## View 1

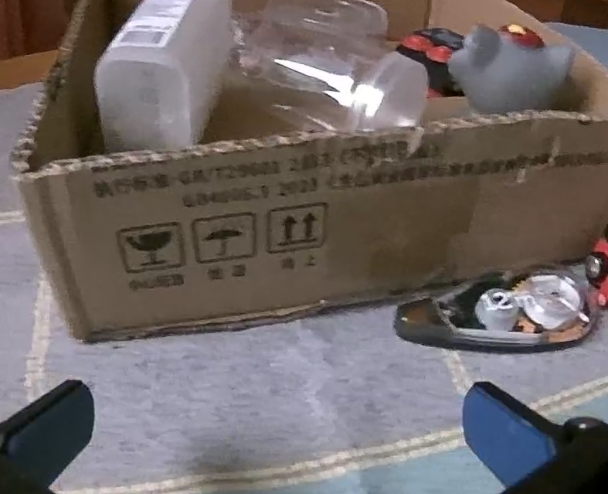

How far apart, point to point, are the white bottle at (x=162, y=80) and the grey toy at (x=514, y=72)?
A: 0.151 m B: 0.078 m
A: 0.151 m
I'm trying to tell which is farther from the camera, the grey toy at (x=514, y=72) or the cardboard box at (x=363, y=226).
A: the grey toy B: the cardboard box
A: the grey toy
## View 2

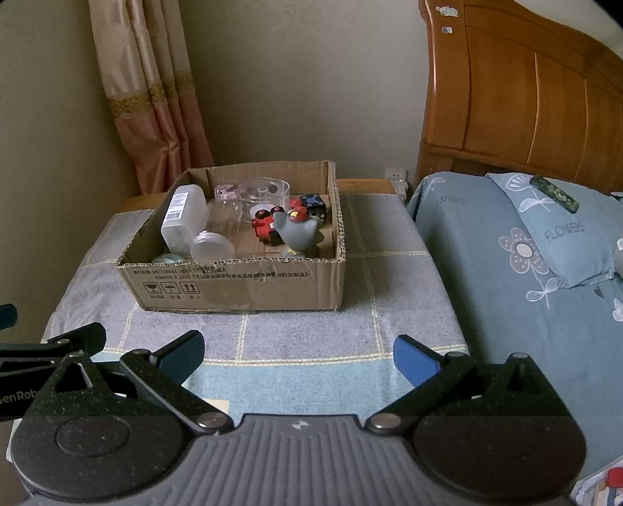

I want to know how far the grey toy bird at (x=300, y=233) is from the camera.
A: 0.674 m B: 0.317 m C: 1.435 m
B: 0.317 m
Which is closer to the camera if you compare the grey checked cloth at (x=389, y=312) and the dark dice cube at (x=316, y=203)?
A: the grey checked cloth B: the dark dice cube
A: the grey checked cloth
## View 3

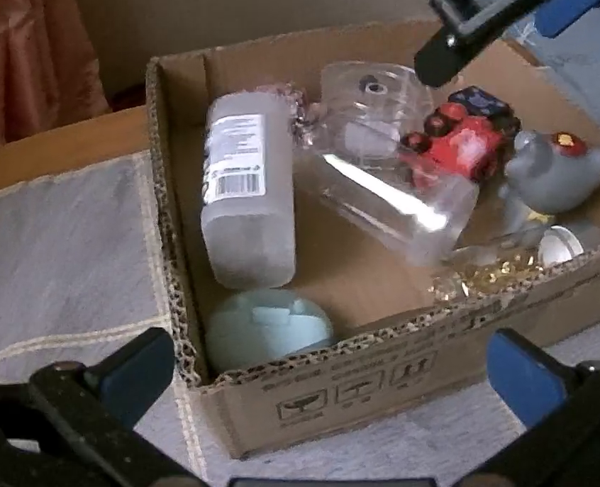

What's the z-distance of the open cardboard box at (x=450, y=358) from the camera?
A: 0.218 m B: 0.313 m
A: 0.218 m
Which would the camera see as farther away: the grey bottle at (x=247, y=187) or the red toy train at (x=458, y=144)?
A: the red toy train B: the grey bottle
A: the red toy train
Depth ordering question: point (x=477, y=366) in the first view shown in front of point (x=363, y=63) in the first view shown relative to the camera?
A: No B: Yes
B: Yes
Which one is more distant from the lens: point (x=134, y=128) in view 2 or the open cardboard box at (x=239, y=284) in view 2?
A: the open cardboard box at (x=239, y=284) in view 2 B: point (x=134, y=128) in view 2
B: point (x=134, y=128) in view 2
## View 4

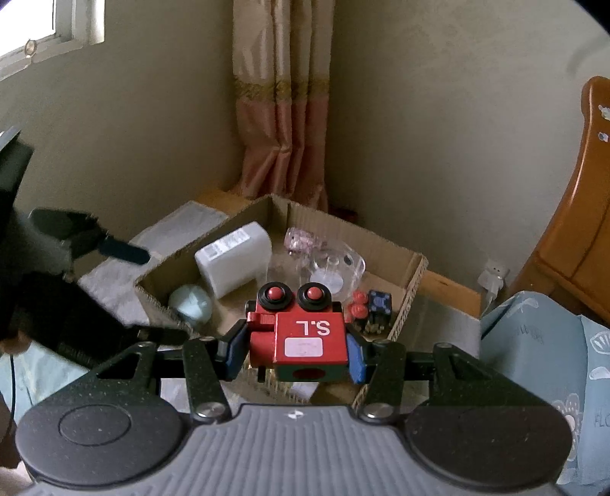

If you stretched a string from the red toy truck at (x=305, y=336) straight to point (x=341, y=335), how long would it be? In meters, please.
0.016 m
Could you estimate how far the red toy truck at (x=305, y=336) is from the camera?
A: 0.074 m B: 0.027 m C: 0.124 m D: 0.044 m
C: 0.124 m
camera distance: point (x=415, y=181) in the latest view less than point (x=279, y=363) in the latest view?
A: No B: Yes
A: No
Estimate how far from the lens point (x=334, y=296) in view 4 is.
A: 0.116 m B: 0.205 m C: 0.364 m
C: 0.364 m
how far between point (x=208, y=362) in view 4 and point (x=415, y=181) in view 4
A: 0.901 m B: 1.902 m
A: 0.901 m
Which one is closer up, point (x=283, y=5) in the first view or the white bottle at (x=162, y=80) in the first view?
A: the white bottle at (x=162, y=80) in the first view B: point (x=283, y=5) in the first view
A: the white bottle at (x=162, y=80) in the first view
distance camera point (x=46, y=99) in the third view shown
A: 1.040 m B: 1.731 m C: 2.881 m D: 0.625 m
D: 0.625 m
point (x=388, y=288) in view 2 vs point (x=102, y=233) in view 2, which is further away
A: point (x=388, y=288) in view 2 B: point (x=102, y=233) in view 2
B: point (x=102, y=233) in view 2
